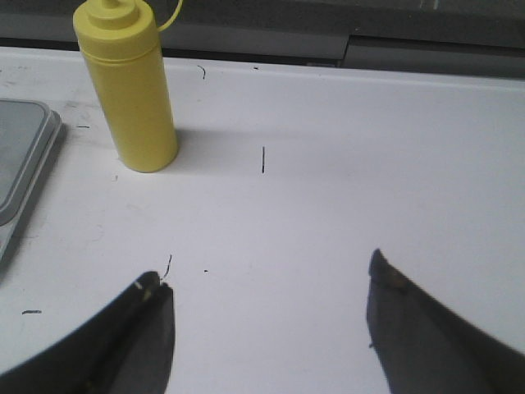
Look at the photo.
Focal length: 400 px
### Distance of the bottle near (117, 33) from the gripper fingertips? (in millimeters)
259

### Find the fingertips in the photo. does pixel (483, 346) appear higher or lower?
lower

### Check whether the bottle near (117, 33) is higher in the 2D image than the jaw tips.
yes

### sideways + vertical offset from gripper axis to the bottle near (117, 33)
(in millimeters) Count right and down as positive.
(-110, -72)

